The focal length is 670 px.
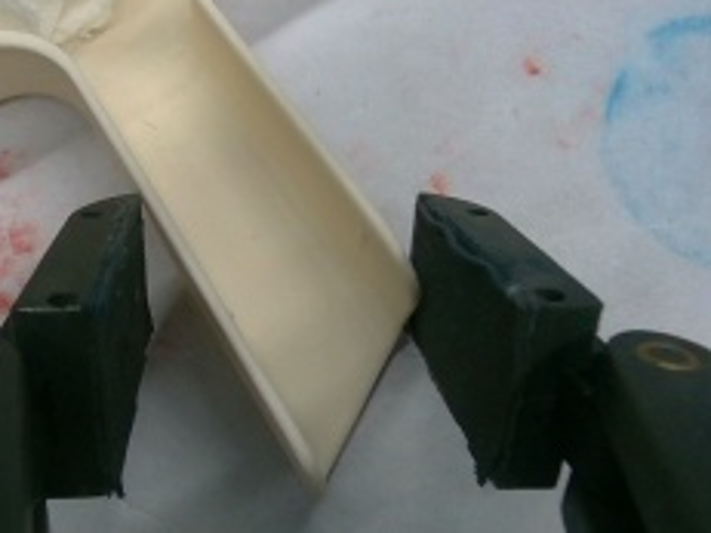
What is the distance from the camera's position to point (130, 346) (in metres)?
0.09

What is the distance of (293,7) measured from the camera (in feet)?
0.42

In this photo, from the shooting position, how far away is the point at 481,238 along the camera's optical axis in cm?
9.2

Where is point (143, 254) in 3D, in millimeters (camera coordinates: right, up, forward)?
(-32, 2, 98)

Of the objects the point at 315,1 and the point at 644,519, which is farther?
the point at 315,1

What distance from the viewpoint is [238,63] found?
111mm

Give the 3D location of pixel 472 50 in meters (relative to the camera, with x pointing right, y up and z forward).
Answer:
(0.021, 0.040, 0.130)

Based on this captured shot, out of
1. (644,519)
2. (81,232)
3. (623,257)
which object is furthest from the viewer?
(623,257)

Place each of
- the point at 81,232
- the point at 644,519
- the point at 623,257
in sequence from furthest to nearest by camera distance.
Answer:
the point at 623,257 → the point at 81,232 → the point at 644,519

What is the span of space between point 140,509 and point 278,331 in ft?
0.12

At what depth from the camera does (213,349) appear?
0.10 meters

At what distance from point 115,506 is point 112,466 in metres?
0.03

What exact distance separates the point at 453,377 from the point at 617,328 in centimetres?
3.8

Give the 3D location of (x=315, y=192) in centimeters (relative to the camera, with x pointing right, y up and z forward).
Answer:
(-0.7, 1.2, 10.9)

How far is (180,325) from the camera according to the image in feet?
0.33

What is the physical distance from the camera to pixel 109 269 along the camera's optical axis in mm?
79

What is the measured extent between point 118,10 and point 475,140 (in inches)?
2.66

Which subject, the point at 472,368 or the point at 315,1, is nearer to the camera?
the point at 472,368

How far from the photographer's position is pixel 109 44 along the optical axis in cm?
11.3

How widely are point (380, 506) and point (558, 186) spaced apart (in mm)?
63

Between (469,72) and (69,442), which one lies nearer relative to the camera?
(69,442)

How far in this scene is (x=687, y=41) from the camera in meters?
0.14

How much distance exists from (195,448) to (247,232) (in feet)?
0.12
